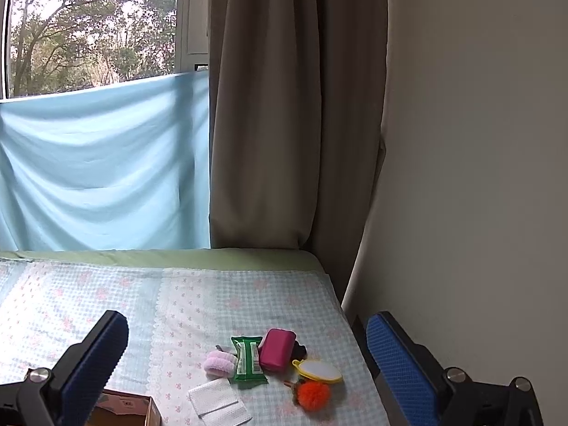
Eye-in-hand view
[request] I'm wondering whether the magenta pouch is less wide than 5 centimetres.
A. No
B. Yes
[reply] A
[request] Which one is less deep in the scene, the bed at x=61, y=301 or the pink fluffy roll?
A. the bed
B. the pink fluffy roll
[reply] B
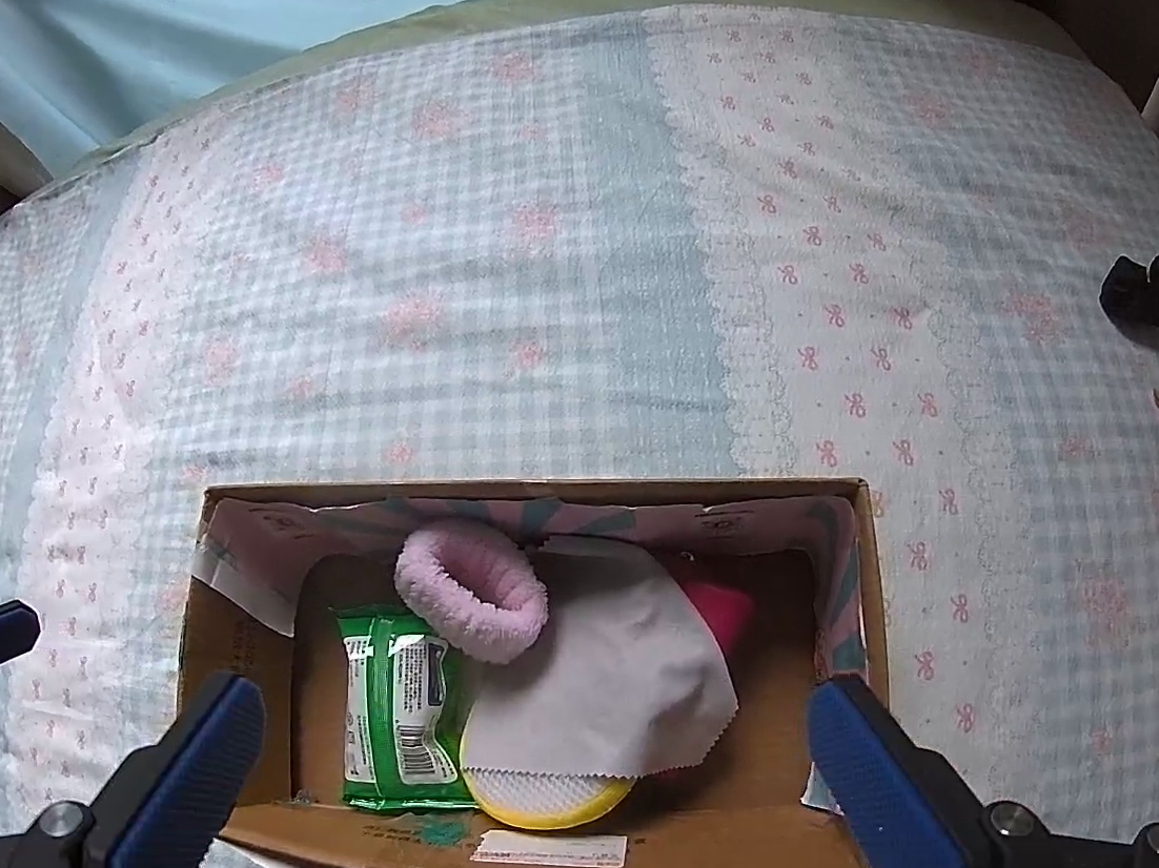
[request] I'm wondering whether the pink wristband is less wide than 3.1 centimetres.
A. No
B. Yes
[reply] A
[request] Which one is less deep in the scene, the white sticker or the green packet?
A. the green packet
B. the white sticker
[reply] B
